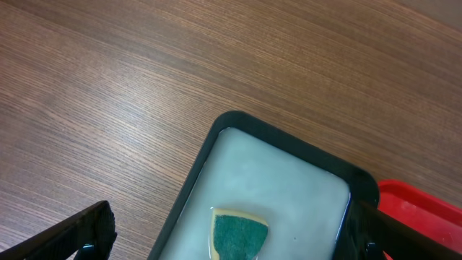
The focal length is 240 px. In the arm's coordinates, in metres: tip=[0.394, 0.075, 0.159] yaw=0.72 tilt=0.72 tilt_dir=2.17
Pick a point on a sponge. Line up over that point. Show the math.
Sponge: pixel (240, 228)
Going straight down, the gripper lands at: (214, 200)
Offset right in the image ~ 0.024 m
Offset up in the image ~ -0.025 m
Image right, in the arm's axes = (cos(yaw), sin(yaw)) = (cos(0.72), sin(0.72)) = (0.752, 0.659)
Image up, in the arm's axes = (-sin(yaw), cos(yaw)) = (-0.659, 0.752)
Move = offset right * image right + offset up * image up = 0.024 * (0.752, 0.659) + (-0.025) * (-0.659, 0.752) = (0.035, -0.003) m
Target = tip + move = (0.394, 0.075) + (0.035, -0.003) = (0.429, 0.072) m
Distance to move = sqrt(0.035**2 + (-0.003)**2) = 0.035 m
Already lined up (within 0.02 m)? 0.035 >= 0.02, so no
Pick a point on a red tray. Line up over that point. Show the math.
Red tray: pixel (411, 206)
Going straight down, the gripper lands at: (214, 200)
Offset right in the image ~ 0.236 m
Offset up in the image ~ -0.006 m
Image right, in the arm's axes = (cos(yaw), sin(yaw)) = (cos(0.72), sin(0.72)) = (0.752, 0.659)
Image up, in the arm's axes = (-sin(yaw), cos(yaw)) = (-0.659, 0.752)
Move = offset right * image right + offset up * image up = 0.236 * (0.752, 0.659) + (-0.006) * (-0.659, 0.752) = (0.181, 0.151) m
Target = tip + move = (0.394, 0.075) + (0.181, 0.151) = (0.575, 0.226) m
Distance to move = sqrt(0.181**2 + 0.151**2) = 0.236 m
Already lined up (within 0.02 m)? 0.236 >= 0.02, so no
